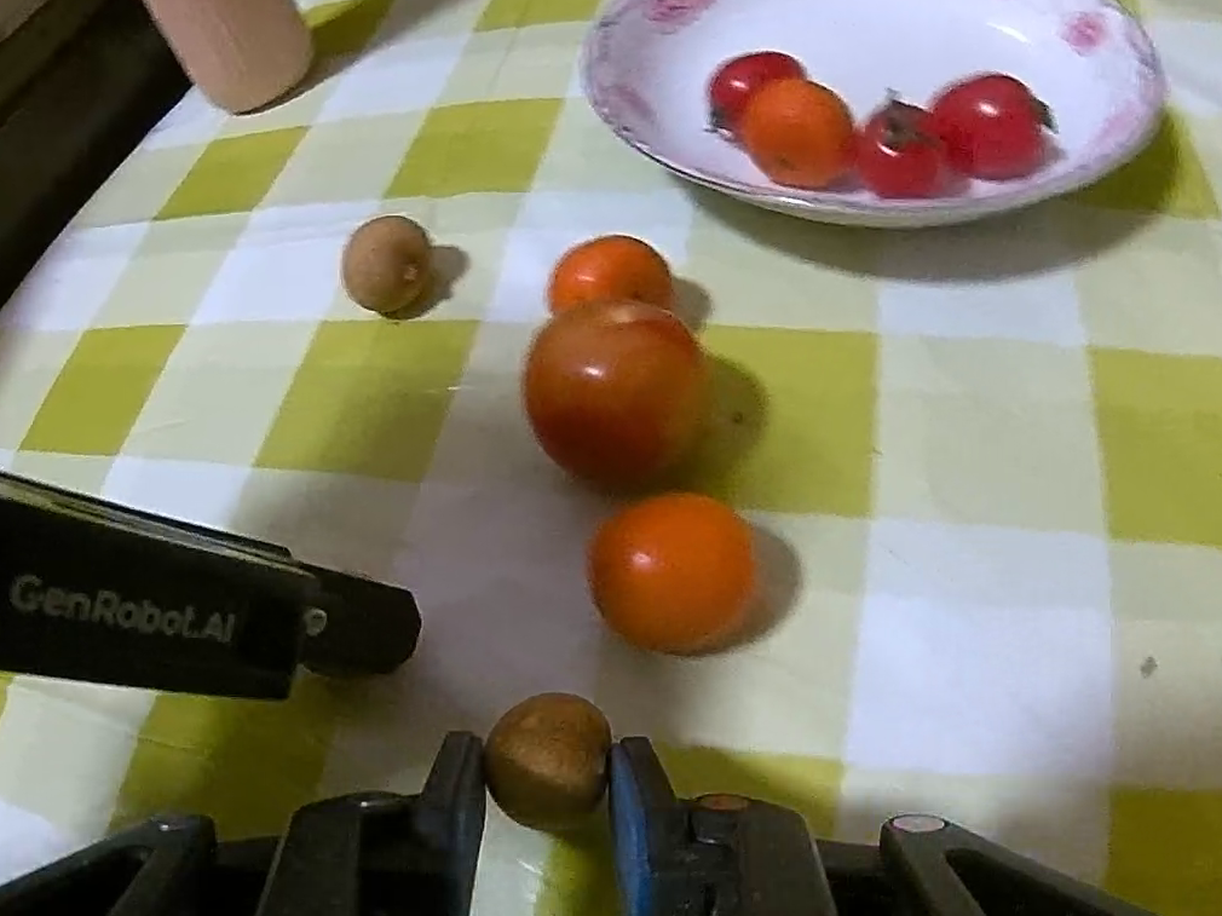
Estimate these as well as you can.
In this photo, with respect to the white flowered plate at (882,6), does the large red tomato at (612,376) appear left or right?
left
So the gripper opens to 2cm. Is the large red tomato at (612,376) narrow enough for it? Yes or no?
no
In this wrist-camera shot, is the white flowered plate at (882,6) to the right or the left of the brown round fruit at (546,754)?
right
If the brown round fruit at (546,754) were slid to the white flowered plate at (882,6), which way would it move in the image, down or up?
up
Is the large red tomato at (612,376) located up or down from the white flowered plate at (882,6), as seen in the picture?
down
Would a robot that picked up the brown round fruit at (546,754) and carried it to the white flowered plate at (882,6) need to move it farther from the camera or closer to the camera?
farther
